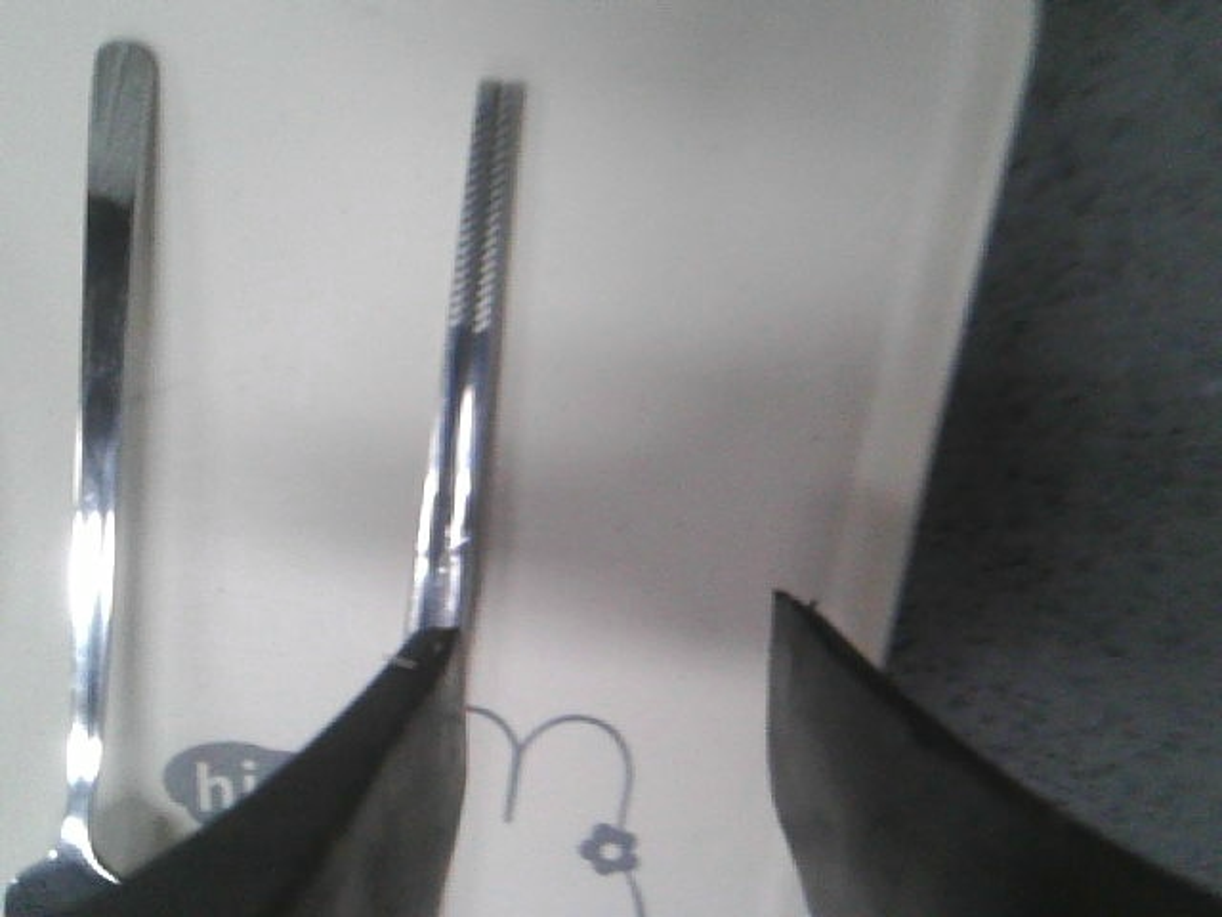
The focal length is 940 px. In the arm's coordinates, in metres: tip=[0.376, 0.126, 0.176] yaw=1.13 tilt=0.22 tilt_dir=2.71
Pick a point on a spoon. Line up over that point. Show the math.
Spoon: at (69, 874)
Spot straight below the gripper: (625, 563)
Gap right in the image ≈ -0.099 m
Gap up in the image ≈ -0.049 m
Image right, in the arm's axes = (cos(yaw), sin(yaw)) = (cos(1.13), sin(1.13)) = (0.427, 0.904)
Image up, in the arm's axes = (-sin(yaw), cos(yaw)) = (-0.904, 0.427)
Move = gap right × image right + gap up × image up = -0.099 × (0.427, 0.904) + (-0.049) × (-0.904, 0.427) = (0.002, -0.110) m
Goal = tip + move = (0.376, 0.126) + (0.002, -0.110) = (0.378, 0.016) m
Distance to move = √(0.002² + (-0.110)²) = 0.110 m
Lined up before the move (within 0.02 m)? 0.110 ≥ 0.02, so no
